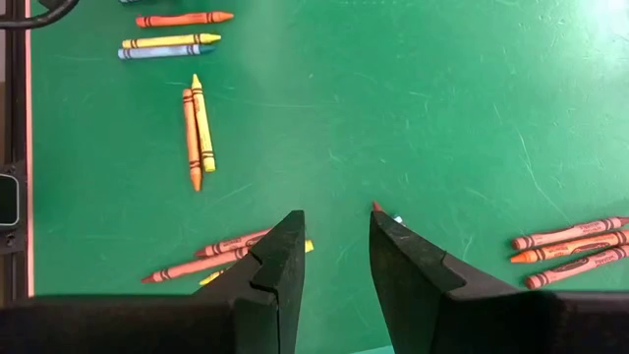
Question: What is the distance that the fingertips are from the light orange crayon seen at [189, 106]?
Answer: 22.2 cm.

